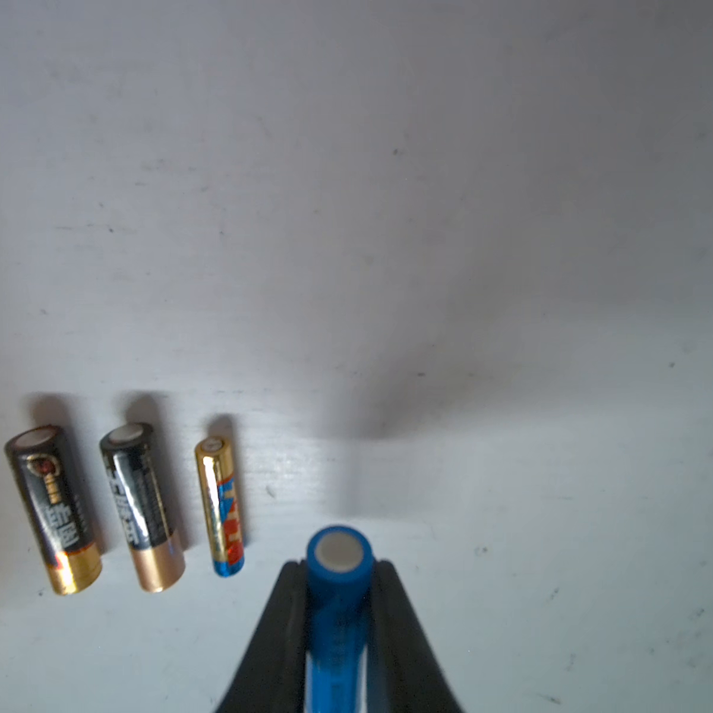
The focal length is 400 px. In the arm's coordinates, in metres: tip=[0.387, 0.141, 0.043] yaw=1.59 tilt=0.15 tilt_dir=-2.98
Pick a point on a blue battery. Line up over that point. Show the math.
Blue battery: at (341, 560)
Spot straight below the gripper: (331, 583)
Offset right in the picture ≈ 0.002 m
Offset up in the picture ≈ 0.015 m
Picture right, in the arm's axes = (cos(yaw), sin(yaw)) = (cos(1.59), sin(1.59)) = (-0.019, 1.000)
Picture up, in the arm's axes = (-sin(yaw), cos(yaw)) = (-1.000, -0.019)
Move = offset right × picture right + offset up × picture up = 0.002 × (-0.019, 1.000) + 0.015 × (-1.000, -0.019) = (-0.015, 0.002) m
New position = tip + move = (0.387, 0.141) + (-0.015, 0.002) = (0.372, 0.143) m
Length of the move = √((-0.015)² + 0.002²) = 0.015 m
Lined up before the move (within 0.02 m)? 0.015 < 0.02, so yes
